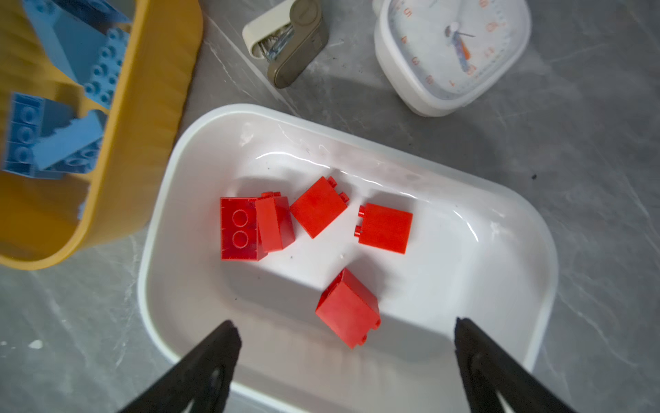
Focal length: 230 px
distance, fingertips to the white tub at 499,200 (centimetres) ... 12.3
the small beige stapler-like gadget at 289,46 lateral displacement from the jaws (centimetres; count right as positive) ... -4.2
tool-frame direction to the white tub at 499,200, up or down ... up
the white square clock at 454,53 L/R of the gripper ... right
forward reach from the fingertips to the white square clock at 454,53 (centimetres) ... 12.7
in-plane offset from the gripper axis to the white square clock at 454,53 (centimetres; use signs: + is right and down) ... 7.9, -10.2
